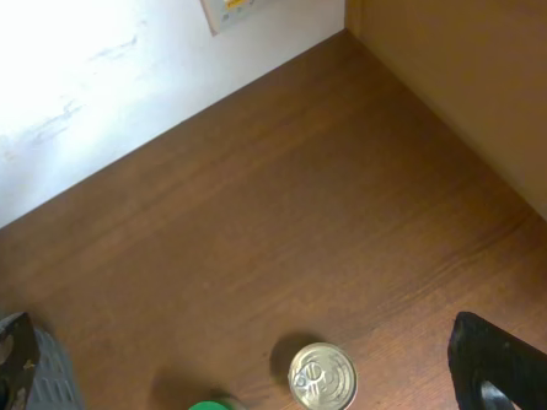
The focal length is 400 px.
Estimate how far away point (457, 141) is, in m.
0.566
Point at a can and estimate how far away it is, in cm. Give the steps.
Location: (321, 373)
Endpoints: (289, 376), (357, 376)
Size in pixels = 357 - 289 = 68 px
Actual size ≈ 7.4 cm
Depth = focal length * actual size / size in pixels = 400 * 7.4 / 68 = 43.5 cm
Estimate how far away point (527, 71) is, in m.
0.419
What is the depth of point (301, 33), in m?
0.646
